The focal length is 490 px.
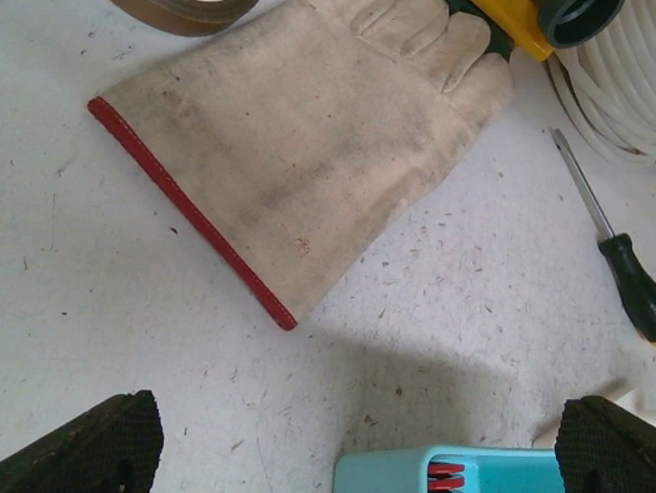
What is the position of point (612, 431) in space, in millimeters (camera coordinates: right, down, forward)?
(47, 30, 76)

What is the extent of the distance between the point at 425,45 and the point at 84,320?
9.50 inches

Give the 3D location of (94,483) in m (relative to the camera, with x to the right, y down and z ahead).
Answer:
(-0.036, 0.037, 0.077)

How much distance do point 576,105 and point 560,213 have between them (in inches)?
4.31

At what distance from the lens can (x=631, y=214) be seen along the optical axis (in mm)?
438

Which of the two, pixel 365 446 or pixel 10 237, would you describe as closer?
pixel 10 237

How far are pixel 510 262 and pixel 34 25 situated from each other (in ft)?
0.979

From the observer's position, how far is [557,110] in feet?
1.376

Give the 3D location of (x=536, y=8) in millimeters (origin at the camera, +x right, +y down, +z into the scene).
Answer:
(156, -178, 353)

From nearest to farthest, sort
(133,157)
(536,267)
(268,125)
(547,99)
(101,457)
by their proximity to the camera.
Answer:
(101,457) < (133,157) < (268,125) < (536,267) < (547,99)

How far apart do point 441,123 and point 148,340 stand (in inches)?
7.77

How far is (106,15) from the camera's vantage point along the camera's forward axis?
23.7 centimetres

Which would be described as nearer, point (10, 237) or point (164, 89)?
point (10, 237)

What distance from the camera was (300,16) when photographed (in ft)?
0.917

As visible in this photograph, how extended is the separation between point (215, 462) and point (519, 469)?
0.159 metres

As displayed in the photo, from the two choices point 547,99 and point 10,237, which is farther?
point 547,99

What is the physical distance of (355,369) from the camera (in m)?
0.248

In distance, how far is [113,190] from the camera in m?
0.216

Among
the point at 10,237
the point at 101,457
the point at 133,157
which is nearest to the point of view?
the point at 101,457

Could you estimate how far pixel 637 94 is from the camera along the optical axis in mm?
390

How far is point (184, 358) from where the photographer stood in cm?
21.0

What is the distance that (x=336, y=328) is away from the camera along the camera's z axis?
0.821 ft

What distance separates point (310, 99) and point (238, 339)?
0.131 m
